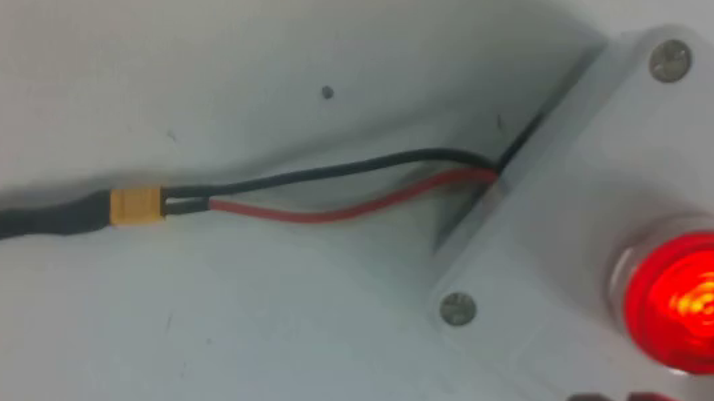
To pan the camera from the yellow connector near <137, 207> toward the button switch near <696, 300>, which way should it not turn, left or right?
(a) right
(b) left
b
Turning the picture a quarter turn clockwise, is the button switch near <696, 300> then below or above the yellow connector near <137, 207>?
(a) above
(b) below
b
